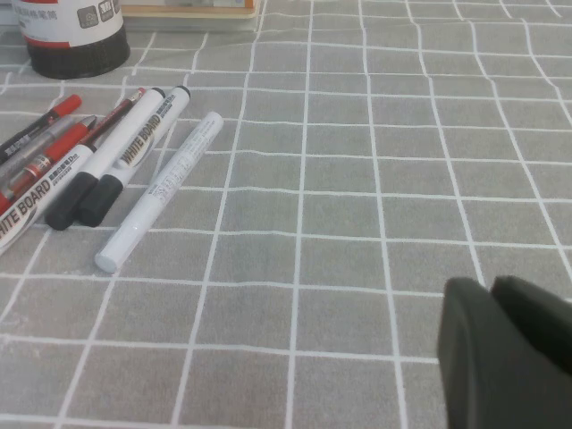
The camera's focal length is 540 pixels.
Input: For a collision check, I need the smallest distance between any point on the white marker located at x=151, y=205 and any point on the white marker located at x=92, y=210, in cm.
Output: 1.2
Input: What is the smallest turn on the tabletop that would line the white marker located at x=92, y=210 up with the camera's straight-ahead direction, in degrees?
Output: 15
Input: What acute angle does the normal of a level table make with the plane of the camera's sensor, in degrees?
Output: 42
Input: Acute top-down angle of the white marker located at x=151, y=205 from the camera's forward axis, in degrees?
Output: 17
